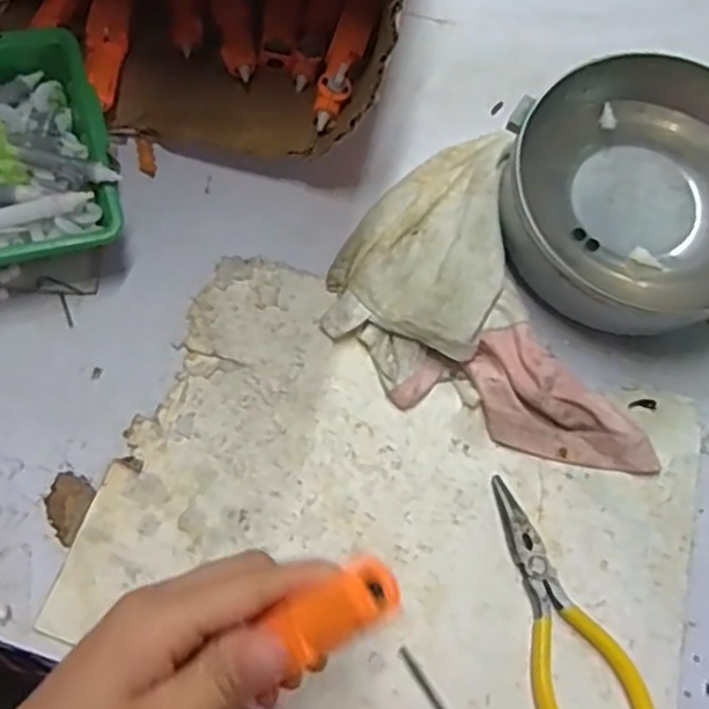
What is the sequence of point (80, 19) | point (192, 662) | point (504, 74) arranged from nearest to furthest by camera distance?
point (192, 662) < point (80, 19) < point (504, 74)

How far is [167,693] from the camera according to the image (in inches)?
9.90

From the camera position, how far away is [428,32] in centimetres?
50.1

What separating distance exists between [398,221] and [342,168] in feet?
0.191

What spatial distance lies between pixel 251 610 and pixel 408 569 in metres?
0.118

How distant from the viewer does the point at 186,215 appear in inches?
16.75

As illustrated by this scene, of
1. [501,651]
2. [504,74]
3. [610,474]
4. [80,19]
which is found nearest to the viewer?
[501,651]

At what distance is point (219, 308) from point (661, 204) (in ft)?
0.812

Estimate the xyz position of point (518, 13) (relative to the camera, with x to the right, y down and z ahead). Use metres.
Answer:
(0.113, -0.236, 0.521)

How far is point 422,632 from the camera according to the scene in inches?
13.89

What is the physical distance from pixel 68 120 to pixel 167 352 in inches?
5.35

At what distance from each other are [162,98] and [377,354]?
20.2 cm

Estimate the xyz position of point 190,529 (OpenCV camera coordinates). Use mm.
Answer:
(-76, 80, 357)

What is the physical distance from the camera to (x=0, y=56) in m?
0.385

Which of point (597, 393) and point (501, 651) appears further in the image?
point (597, 393)

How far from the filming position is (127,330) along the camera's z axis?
391 millimetres

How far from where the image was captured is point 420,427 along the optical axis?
394mm

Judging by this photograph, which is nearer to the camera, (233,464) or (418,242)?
(233,464)

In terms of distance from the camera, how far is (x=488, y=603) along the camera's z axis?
364 mm

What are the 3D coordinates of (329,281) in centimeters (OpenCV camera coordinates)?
(-1.4, -4.0, 41.6)

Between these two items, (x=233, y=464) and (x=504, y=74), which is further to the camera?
(x=504, y=74)

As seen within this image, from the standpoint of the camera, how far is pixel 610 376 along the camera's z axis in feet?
1.375

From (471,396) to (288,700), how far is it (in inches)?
6.56
